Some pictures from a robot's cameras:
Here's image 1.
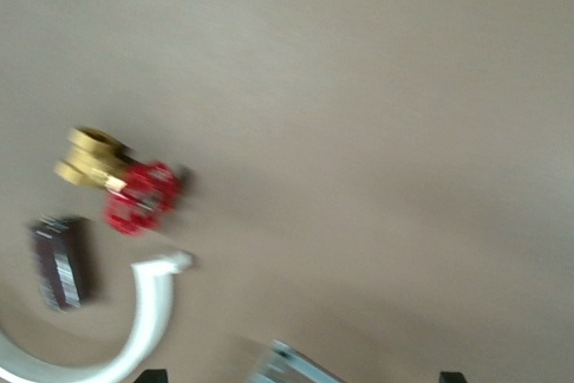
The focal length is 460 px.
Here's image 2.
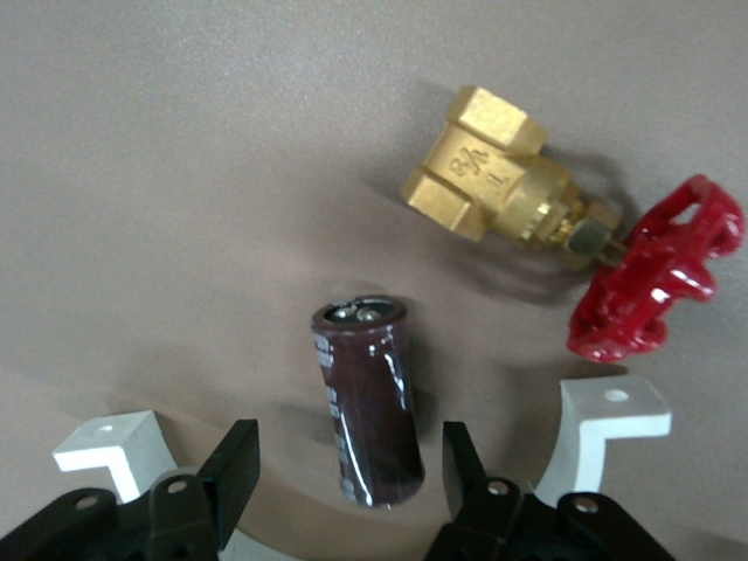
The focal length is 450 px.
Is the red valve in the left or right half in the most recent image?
right
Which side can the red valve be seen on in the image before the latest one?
left
